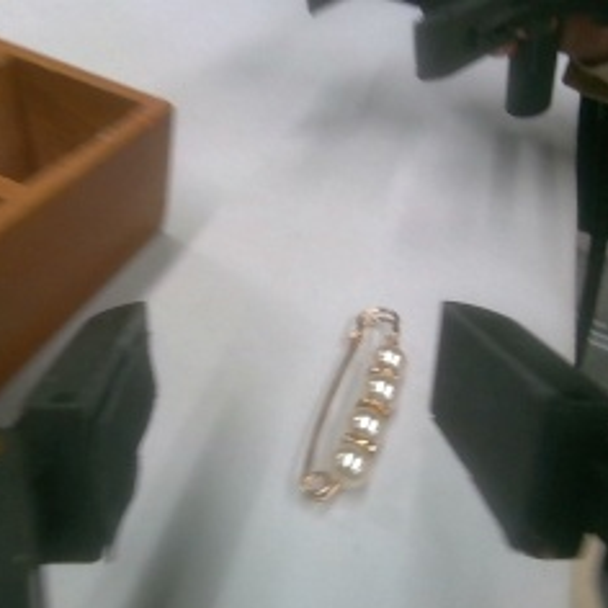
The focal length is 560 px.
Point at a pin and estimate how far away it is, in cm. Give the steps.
Position in the image: (354, 405)
Opposite edges: (328, 397), (389, 418)
Apparent size = √((389 - 328)² + (418 - 397)²) = 65 px
True size ≈ 2.0 cm
Depth = focal length × true size / apparent size = 560 × 2.0 / 65 = 17.2 cm
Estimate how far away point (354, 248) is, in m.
0.228
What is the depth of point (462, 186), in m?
0.276
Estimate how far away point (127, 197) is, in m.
0.175
